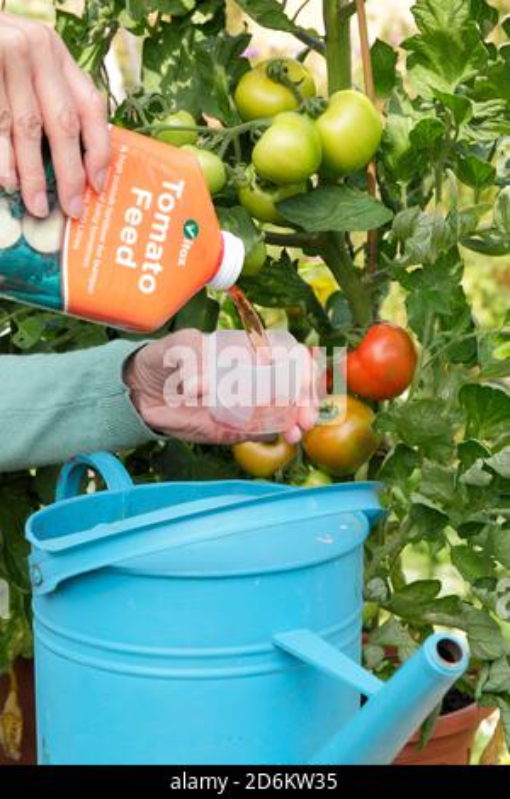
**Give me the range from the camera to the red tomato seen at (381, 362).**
Somewhere near 5.3 feet.

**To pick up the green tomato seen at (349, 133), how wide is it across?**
About 0.2 feet, judging by the image.

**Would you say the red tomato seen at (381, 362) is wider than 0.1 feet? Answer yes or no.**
Yes

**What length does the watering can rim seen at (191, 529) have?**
It's about 0.7 feet long.

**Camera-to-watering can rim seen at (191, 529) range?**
4.4 feet.

